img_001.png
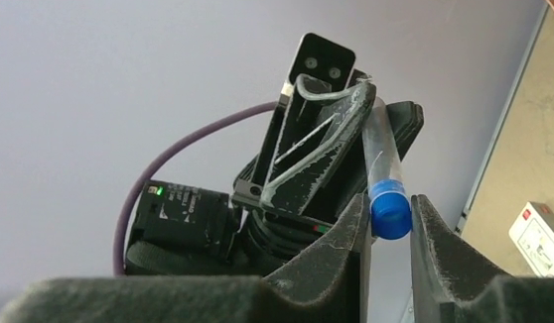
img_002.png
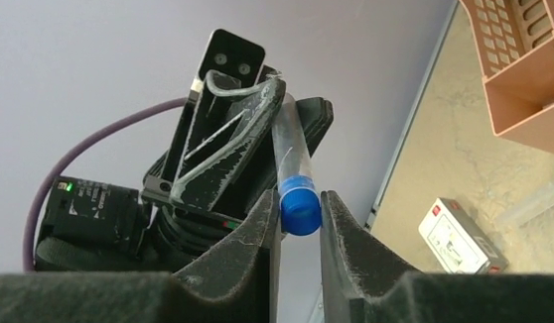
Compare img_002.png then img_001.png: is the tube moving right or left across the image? Right.
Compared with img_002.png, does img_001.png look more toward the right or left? Left.
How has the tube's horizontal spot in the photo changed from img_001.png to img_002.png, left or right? Left.
